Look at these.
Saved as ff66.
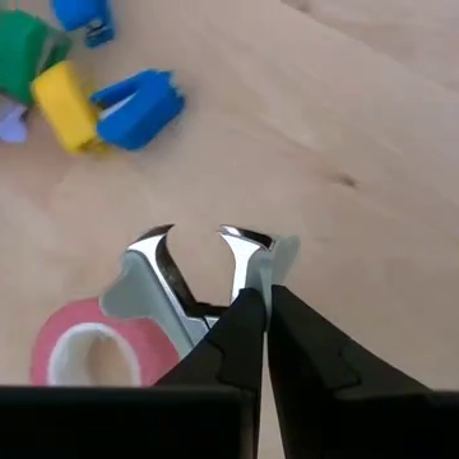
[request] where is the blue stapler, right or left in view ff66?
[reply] left
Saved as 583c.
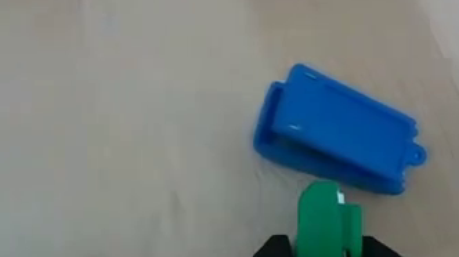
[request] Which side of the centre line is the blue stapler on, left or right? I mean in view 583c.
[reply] right
